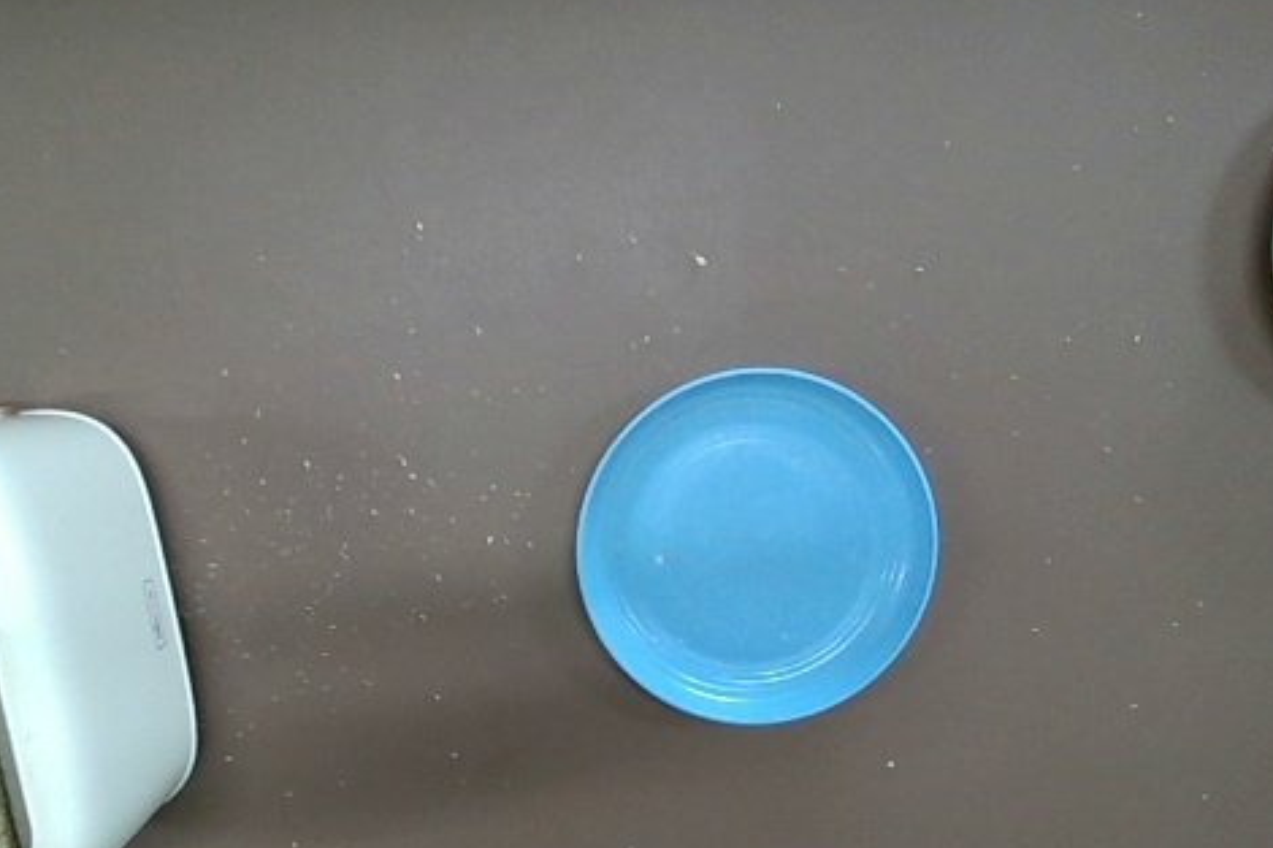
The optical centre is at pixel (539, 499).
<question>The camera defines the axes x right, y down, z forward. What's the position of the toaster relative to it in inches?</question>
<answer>(-8.7, 0.2, 17.2)</answer>
